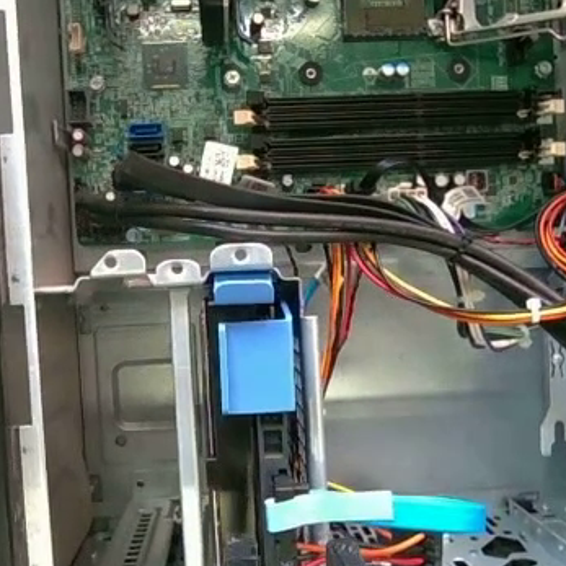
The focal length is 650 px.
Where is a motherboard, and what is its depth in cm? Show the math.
Location: (263, 48)
Endpoints: (64, 67), (553, 67)
Apparent size = 553 - 64 = 489 px
Physical size ≈ 24.4 cm
Depth = focal length × physical size / apparent size = 650 × 24.4 / 489 = 32.4 cm
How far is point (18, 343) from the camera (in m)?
0.169
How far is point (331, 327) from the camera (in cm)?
27.1
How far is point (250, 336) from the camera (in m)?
0.183
